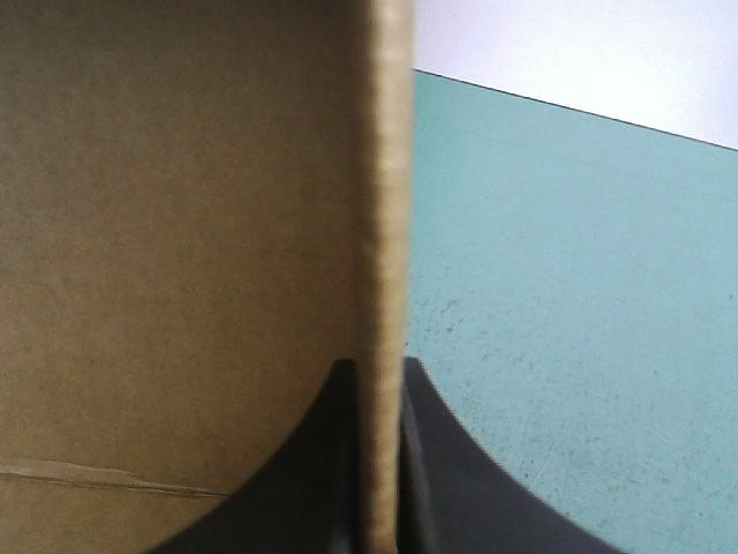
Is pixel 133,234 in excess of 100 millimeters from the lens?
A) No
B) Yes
B
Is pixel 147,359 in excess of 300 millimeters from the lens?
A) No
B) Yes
A
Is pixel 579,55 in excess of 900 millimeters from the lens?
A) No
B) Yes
A
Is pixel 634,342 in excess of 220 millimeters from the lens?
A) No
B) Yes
B
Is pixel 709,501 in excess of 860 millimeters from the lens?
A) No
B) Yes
A
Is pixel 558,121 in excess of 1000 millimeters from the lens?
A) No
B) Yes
A
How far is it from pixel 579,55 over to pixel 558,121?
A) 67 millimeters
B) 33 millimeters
A
